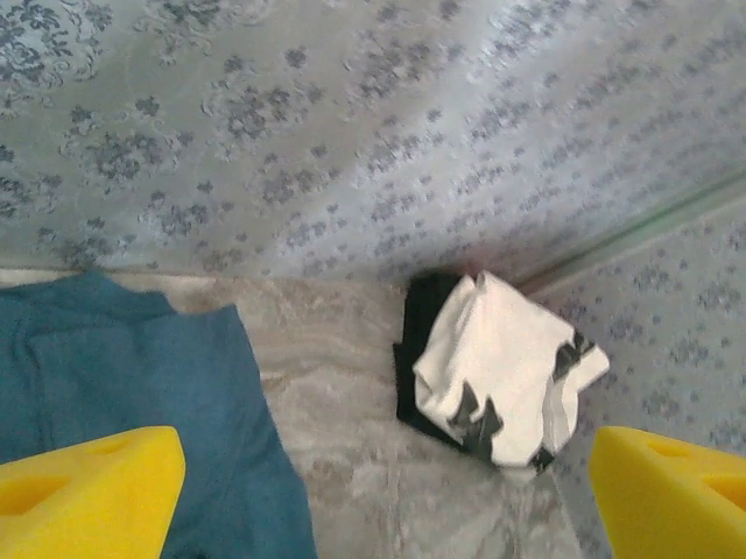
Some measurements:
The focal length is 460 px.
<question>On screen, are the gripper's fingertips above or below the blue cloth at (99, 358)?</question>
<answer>below</answer>
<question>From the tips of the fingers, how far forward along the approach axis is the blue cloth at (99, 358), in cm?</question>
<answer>~22.1 cm</answer>
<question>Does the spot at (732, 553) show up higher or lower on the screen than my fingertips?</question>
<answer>lower</answer>
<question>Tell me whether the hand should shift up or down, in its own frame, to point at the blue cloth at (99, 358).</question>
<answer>down</answer>
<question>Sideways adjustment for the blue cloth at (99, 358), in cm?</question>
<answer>22.1 cm left</answer>
